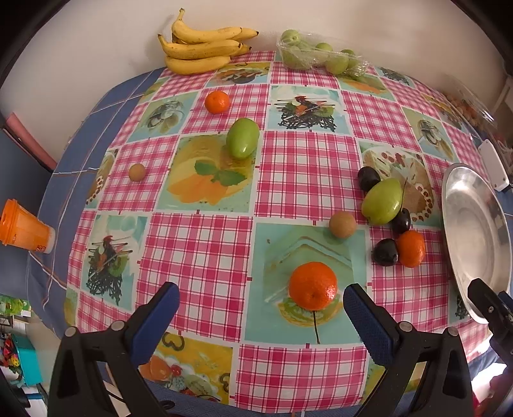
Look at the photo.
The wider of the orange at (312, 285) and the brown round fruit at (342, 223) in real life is the orange.
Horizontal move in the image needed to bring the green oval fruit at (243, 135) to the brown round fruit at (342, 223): right.
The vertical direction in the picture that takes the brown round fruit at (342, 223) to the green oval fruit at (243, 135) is up.
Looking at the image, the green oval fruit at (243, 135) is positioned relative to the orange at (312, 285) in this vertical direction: up.
